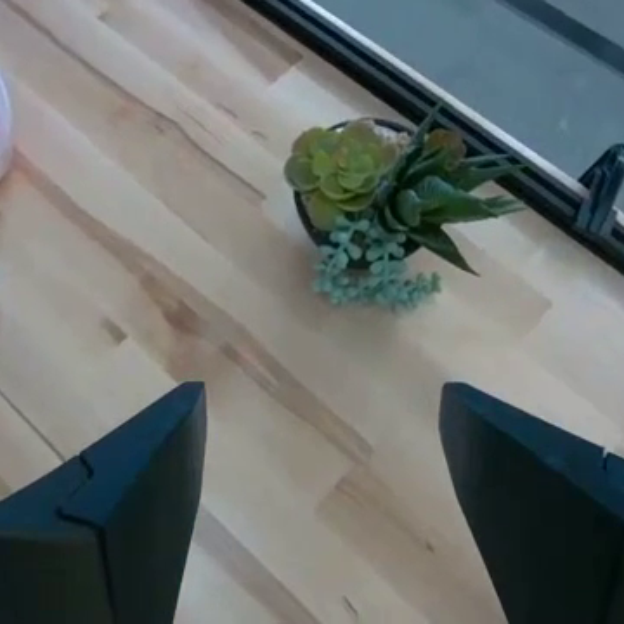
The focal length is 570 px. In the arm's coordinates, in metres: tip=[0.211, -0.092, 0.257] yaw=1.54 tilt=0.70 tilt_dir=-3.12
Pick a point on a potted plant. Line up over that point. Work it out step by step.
Potted plant: at (389, 196)
Spot straight below the gripper: (319, 482)
Offset right in the image ≈ 0.041 m
Offset up in the image ≈ 0.157 m
Image right, in the arm's axes = (cos(yaw), sin(yaw)) = (cos(1.54), sin(1.54)) = (0.031, 1.000)
Image up, in the arm's axes = (-sin(yaw), cos(yaw)) = (-1.000, 0.031)
Move = offset right × image right + offset up × image up = 0.041 × (0.031, 1.000) + 0.157 × (-1.000, 0.031) = (-0.156, 0.046) m
Goal = tip + move = (0.211, -0.092) + (-0.156, 0.046) = (0.055, -0.046) m
Length of the move = √((-0.156)² + 0.046²) = 0.163 m
Lined up to begin with (within 0.02 m)? 0.163 ≥ 0.02, so no
